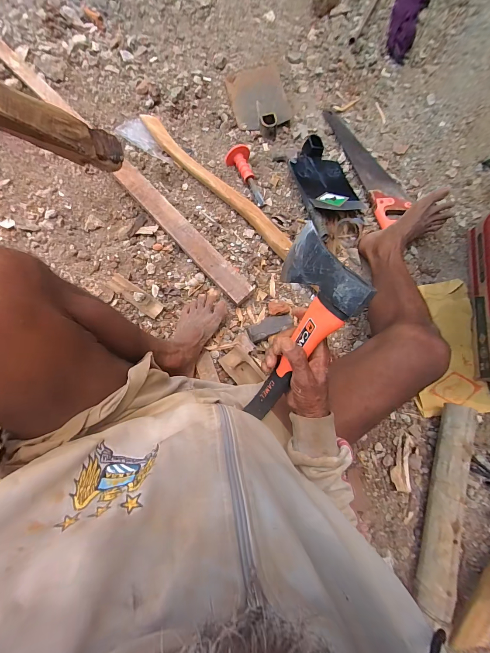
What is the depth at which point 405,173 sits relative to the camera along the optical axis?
2.734ft

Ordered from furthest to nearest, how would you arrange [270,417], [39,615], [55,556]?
[270,417]
[55,556]
[39,615]

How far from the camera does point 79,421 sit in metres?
0.33

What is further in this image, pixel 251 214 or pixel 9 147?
pixel 9 147

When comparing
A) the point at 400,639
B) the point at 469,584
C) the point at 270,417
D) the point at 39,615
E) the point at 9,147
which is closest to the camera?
the point at 39,615

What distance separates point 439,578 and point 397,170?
993 mm

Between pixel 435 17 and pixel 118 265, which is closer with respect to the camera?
pixel 118 265

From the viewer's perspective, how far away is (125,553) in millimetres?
163

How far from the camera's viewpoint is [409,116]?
876 millimetres

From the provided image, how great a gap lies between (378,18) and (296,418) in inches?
51.02

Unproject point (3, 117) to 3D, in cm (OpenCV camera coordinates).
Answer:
(-25.3, -21.8, 29.9)

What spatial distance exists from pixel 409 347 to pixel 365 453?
1.198 ft

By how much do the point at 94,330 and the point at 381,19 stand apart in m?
1.31

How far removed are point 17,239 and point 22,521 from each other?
81.3 cm

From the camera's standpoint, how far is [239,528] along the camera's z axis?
19.1cm

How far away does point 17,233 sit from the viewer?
75.0cm

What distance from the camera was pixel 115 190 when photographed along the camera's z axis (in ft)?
2.65

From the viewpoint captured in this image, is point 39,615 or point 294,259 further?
point 294,259

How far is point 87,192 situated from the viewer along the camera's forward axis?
80.0 cm

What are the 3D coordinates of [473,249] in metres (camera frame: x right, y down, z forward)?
(0.577, -0.193, 0.727)

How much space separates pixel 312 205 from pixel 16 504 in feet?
2.59

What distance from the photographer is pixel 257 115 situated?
35.31 inches

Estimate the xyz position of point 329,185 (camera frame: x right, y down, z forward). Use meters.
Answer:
(0.238, -0.395, 0.807)
